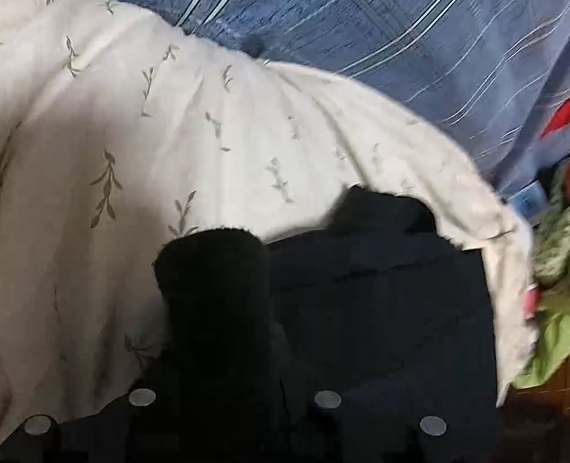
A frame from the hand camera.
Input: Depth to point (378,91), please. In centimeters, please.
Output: About 29.0 cm.
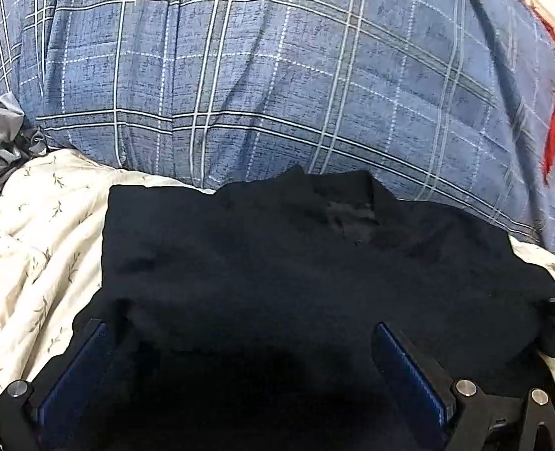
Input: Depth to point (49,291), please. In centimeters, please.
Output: About 17.3 cm.
